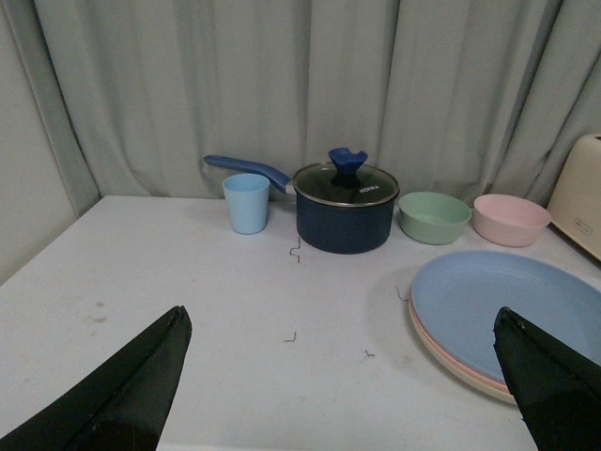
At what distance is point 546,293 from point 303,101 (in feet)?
1.471

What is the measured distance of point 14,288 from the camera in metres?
0.505

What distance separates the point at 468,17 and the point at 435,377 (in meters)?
0.492

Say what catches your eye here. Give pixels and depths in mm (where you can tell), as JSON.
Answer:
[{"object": "beige plate", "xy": [470, 379], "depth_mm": 366}, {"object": "grey curtain", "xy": [283, 85], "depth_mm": 594}, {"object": "pink plate", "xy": [441, 350], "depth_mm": 380}, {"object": "dark blue pot", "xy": [345, 219]}, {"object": "light blue cup", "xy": [246, 201], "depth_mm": 589}, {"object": "green bowl", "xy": [434, 216]}]

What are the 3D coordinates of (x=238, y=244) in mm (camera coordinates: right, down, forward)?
(-100, 22, 602)

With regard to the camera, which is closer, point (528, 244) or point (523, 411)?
point (523, 411)

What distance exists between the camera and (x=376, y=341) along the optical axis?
0.430m

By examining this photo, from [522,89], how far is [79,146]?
0.759 m

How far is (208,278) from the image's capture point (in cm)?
52.7

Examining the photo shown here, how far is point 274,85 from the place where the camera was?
59.4 cm

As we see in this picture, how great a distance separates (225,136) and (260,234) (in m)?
0.179

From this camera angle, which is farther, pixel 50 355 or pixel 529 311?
pixel 529 311

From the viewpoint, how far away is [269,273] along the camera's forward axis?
53.7 cm

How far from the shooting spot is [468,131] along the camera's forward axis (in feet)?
2.097

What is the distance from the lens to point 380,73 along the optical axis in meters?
0.578

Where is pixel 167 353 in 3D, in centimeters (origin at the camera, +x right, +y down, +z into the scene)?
(-3.1, 2.8, 8.6)

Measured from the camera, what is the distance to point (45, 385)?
377mm

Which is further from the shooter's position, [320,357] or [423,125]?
[423,125]
